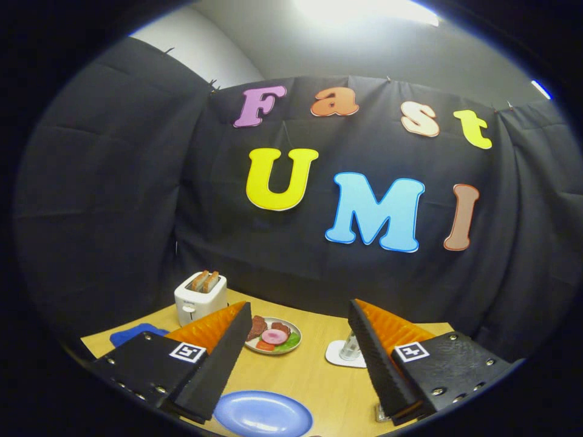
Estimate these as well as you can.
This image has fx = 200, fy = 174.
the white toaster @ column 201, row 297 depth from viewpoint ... 45 cm.
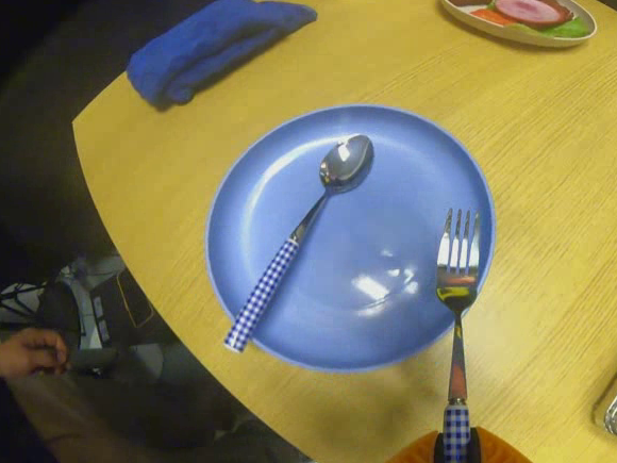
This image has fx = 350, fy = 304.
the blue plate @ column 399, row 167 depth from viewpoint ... 25 cm.
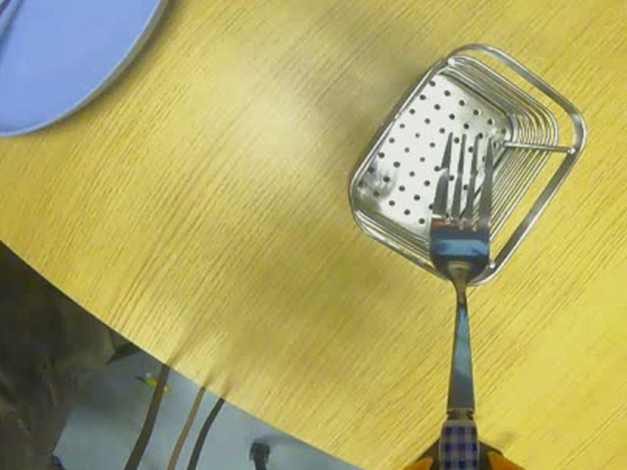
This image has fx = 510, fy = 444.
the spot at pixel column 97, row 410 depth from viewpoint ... 114 cm.
